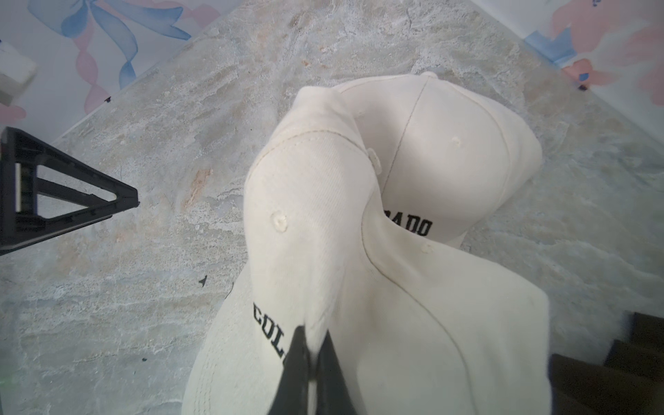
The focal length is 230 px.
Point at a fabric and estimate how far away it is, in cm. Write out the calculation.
Pixel: (460, 151)
Endpoints: (420, 75), (479, 220)
Span in the image = √((479 - 420)² + (220 - 75)²) = 157 px
Physical span ≈ 10.6 cm
Distance from the camera = focal length × physical span / span in the image = 230 × 10.6 / 157 = 15.5 cm
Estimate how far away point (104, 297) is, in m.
0.274
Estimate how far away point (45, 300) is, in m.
0.285
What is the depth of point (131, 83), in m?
0.352
